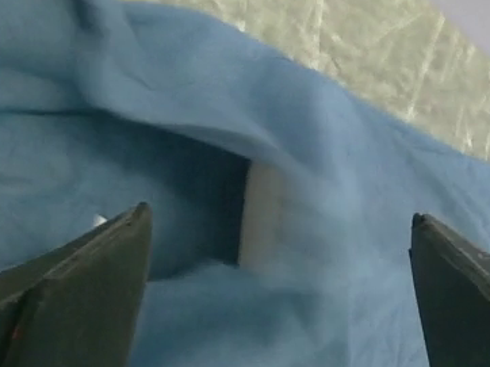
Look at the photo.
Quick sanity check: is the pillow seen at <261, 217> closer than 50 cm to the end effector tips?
Yes
